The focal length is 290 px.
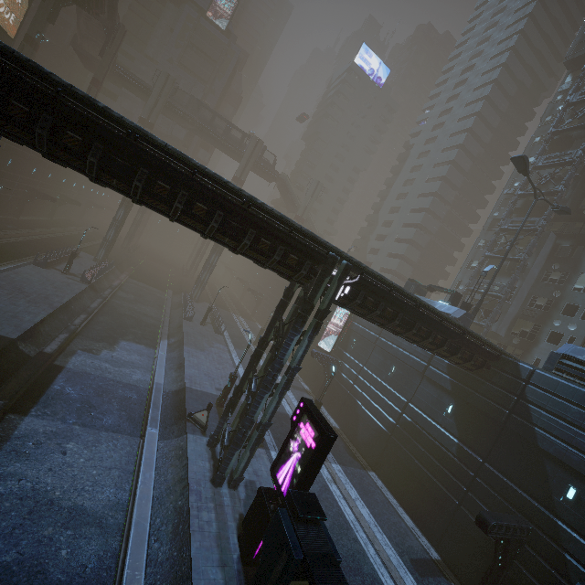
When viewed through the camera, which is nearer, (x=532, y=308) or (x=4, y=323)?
(x=4, y=323)

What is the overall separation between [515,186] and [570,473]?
3640cm

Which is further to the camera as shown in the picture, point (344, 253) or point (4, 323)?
point (4, 323)

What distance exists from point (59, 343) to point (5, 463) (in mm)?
9370

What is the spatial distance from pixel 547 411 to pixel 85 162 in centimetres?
2337

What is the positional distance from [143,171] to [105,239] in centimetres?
3669

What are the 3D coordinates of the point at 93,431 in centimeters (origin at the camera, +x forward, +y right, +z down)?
(1462, -994, 697)

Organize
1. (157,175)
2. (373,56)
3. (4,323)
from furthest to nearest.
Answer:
(373,56) > (4,323) > (157,175)

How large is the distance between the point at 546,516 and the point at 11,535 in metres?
21.5

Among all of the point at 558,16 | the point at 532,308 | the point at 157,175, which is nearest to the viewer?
the point at 157,175

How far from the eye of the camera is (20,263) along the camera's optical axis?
89.0 feet

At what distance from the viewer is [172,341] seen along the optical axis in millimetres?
29406

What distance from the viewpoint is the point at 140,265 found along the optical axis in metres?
57.7

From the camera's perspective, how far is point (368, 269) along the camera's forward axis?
1226cm

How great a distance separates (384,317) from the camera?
48.2ft

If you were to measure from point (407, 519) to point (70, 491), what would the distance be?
1861 centimetres

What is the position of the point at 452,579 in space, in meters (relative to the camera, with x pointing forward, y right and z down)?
(15.34, 8.36, 15.07)

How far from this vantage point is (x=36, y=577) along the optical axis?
866cm

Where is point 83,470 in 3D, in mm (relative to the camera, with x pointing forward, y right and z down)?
(12484, -8915, 7588)

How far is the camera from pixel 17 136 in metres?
8.77

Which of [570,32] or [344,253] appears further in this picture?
[570,32]

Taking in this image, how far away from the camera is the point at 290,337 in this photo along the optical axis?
1328 cm

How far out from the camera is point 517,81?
5128 cm
